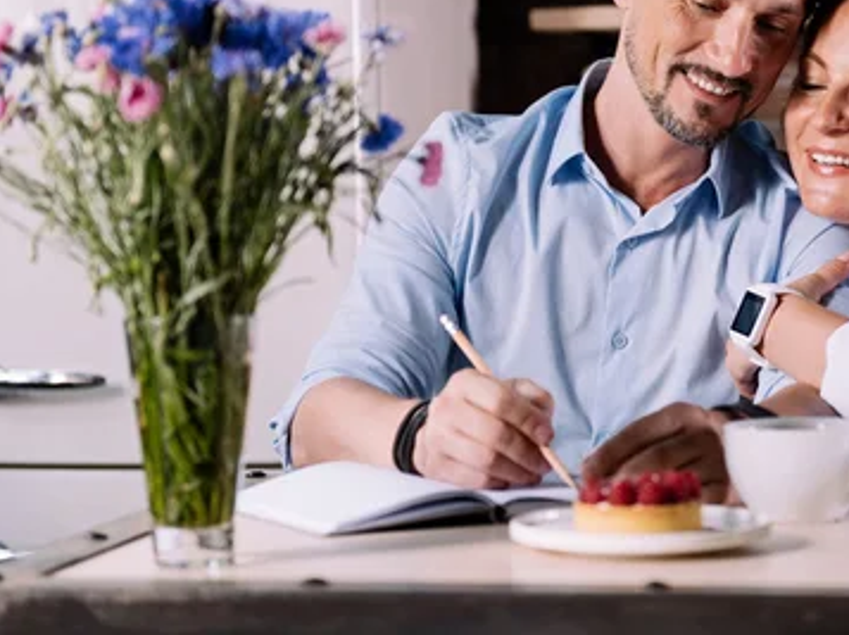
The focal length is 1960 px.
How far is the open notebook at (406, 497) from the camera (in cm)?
149.3
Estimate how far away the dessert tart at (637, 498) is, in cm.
135.1
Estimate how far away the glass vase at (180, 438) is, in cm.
129.8
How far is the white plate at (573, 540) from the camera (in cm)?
131.4
